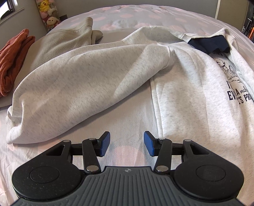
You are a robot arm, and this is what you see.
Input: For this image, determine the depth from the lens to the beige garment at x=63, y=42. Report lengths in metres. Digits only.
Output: 0.259
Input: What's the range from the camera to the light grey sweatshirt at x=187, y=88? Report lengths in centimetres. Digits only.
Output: 22.0
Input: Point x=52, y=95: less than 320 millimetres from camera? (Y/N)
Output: Y
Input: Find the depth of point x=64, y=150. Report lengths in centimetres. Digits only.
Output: 7.8
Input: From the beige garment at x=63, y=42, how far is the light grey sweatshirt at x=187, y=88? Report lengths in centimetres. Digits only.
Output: 33.3
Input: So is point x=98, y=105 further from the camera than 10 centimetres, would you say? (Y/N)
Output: Y
